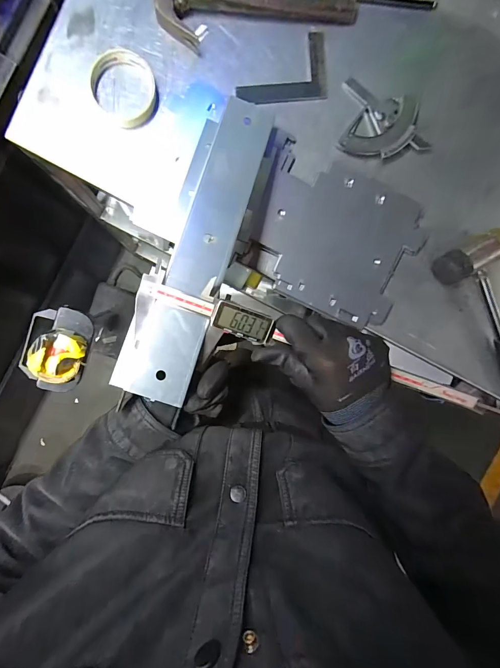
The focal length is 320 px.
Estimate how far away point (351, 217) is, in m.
0.436
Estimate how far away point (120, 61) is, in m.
0.403
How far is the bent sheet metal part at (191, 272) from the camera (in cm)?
34.2
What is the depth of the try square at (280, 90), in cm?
42.5
